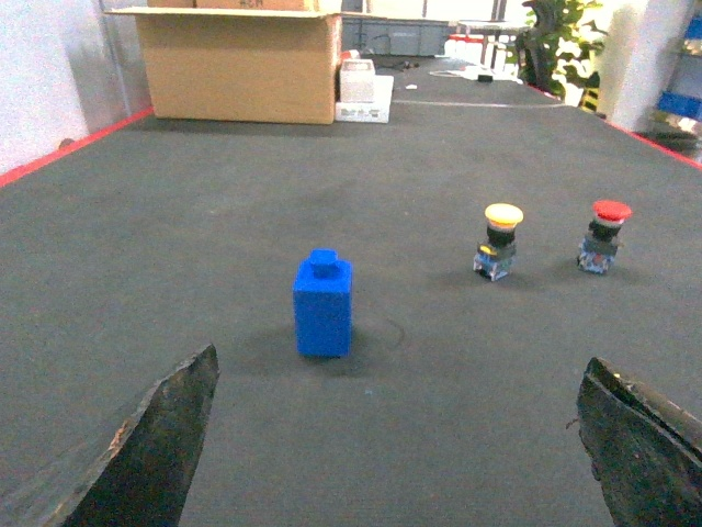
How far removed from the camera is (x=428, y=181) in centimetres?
80.8

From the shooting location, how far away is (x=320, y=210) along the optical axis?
0.683 meters

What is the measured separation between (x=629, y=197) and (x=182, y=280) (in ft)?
2.401

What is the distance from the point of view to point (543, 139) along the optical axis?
3.574 feet

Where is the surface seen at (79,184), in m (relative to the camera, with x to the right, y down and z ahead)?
(-0.484, -0.153, 0.754)

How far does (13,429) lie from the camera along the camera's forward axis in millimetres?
327

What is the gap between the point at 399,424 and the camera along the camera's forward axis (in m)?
0.338

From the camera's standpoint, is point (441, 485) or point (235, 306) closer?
point (441, 485)

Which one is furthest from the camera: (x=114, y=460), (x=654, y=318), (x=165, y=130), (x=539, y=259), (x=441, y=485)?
(x=165, y=130)

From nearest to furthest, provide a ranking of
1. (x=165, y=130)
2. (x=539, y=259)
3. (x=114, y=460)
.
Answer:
1. (x=114, y=460)
2. (x=539, y=259)
3. (x=165, y=130)

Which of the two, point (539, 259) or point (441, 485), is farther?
point (539, 259)

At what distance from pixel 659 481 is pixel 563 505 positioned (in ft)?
0.843

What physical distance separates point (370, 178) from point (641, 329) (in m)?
0.509

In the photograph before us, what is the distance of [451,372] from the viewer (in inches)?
15.18

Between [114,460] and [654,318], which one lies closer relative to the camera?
[114,460]

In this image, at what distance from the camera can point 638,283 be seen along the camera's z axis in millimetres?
513

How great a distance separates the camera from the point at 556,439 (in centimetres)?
33.1

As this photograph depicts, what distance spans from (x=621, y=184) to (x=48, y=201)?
3.239 feet

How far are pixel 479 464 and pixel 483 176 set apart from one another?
0.638 metres

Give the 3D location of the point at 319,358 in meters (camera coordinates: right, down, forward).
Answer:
(-0.038, 0.075, 0.395)

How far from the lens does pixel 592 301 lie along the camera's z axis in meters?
0.480

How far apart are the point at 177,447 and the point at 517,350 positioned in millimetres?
376

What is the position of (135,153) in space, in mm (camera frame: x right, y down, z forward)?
(-467, -249, 908)
